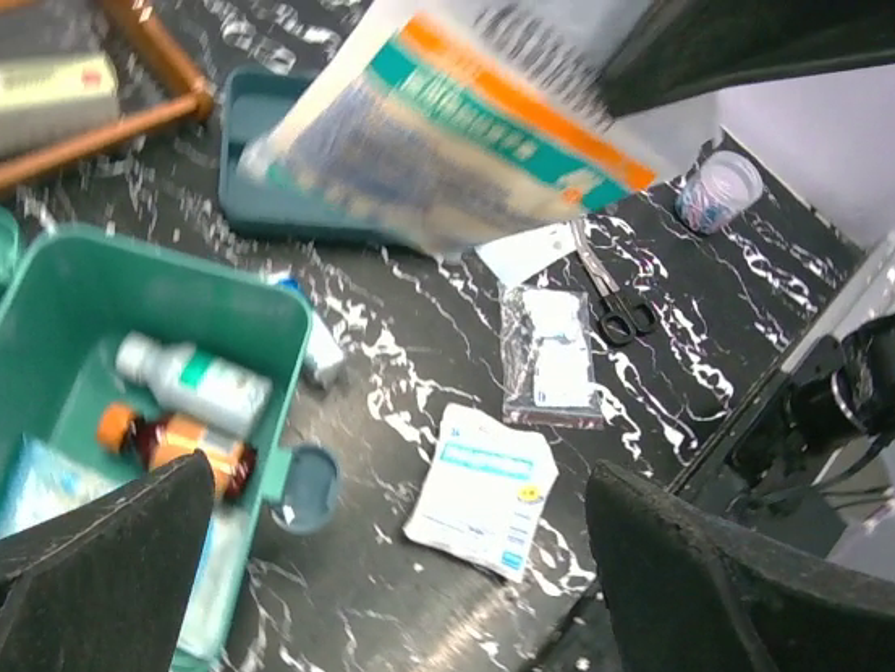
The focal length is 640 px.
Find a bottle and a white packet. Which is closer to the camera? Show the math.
Bottle: pixel (167, 438), depth ≈ 39.6 cm
White packet: pixel (491, 476), depth ≈ 46.7 cm
Compare the depths: 39.6 < 46.7
Closer: bottle
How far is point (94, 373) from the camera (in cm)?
44.1
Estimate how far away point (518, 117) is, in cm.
14.4
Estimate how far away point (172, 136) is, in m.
0.530
